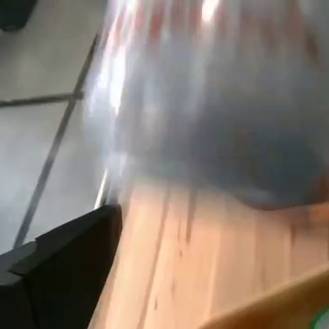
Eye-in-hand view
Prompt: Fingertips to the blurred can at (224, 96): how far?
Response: From the fingertips, the distance to the blurred can at (224, 96) comes to 4.9 cm.

